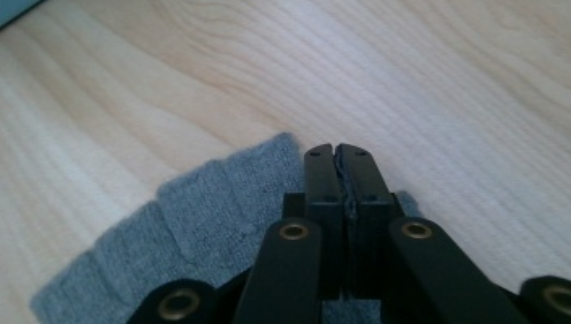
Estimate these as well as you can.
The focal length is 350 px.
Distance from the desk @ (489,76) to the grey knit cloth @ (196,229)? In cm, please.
11.3 centimeters
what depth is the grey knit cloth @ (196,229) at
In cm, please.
9.6 centimeters
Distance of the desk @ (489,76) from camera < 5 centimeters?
Nope
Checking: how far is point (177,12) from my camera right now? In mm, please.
144 millimeters
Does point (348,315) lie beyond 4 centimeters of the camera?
Yep
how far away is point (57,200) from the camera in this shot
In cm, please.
12.7 centimeters
